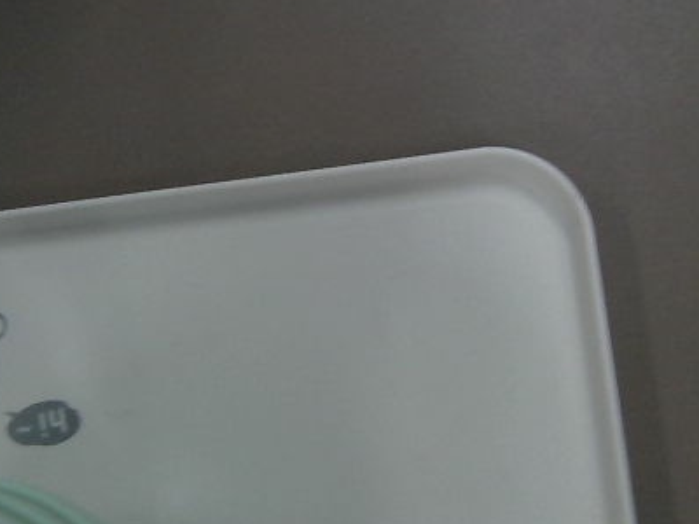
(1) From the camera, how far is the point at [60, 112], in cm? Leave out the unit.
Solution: 32.0
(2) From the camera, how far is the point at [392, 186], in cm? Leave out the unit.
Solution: 29.6
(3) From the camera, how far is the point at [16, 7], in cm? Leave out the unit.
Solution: 33.1
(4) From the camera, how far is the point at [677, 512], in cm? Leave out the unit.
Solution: 27.0
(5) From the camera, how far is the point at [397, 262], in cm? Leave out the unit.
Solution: 29.3
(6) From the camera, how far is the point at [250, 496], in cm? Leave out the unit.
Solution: 28.5
